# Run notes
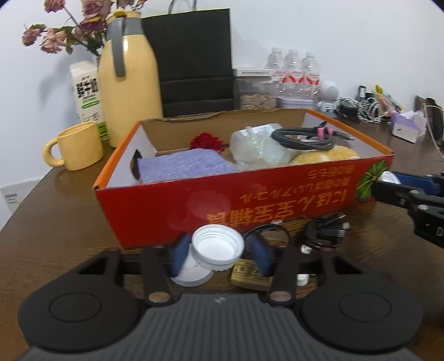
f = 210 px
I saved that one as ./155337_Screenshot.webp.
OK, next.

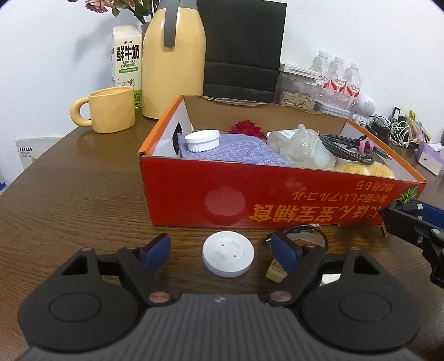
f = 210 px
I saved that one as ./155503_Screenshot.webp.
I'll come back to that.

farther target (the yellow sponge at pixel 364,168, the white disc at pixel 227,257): yellow sponge
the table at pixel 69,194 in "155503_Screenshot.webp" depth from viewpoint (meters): 0.199
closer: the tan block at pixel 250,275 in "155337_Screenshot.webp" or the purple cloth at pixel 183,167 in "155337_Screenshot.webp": tan block
